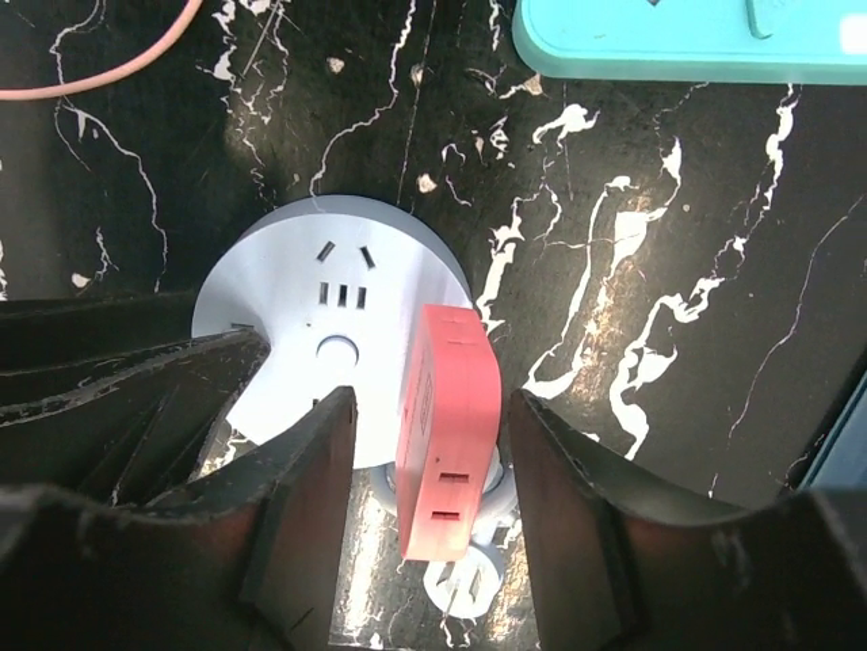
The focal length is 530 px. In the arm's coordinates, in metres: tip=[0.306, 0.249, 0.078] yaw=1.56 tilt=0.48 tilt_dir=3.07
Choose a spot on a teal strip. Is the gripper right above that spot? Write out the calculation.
Teal strip: at (691, 34)
Going straight down, the gripper lands at: (432, 400)
Gap right in the picture ≈ 0.073 m
Gap up in the picture ≈ 0.094 m
Picture right, in the arm's axes = (cos(yaw), sin(yaw)) = (cos(1.56), sin(1.56)) = (0.011, 1.000)
Picture up, in the arm's axes = (-sin(yaw), cos(yaw)) = (-1.000, 0.011)
Move = gap right × picture right + gap up × picture up = 0.073 × (0.011, 1.000) + 0.094 × (-1.000, 0.011) = (-0.093, 0.074) m
Goal = tip + move = (0.306, 0.249) + (-0.093, 0.074) = (0.213, 0.323) m
Length of the move = √((-0.093)² + 0.074²) = 0.119 m
Lined up (within 0.02 m)? 0.119 ≥ 0.02, so no
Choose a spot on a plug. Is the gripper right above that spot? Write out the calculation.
Plug: at (446, 421)
Going straight down, the gripper lands at: (432, 400)
Gap right in the picture ≈ 0.003 m
Gap up in the picture ≈ 0.007 m (measured in the arm's xy plane; from this camera angle, the point appears below the landing spot)
Picture right, in the arm's axes = (cos(yaw), sin(yaw)) = (cos(1.56), sin(1.56)) = (0.011, 1.000)
Picture up, in the arm's axes = (-sin(yaw), cos(yaw)) = (-1.000, 0.011)
Move = gap right × picture right + gap up × picture up = 0.003 × (0.011, 1.000) + 0.007 × (-1.000, 0.011) = (-0.007, 0.003) m
Goal = tip + move = (0.306, 0.249) + (-0.007, 0.003) = (0.299, 0.252) m
Length of the move = √((-0.007)² + 0.003²) = 0.008 m
Lined up (within 0.02 m)? 0.008 < 0.02, so yes
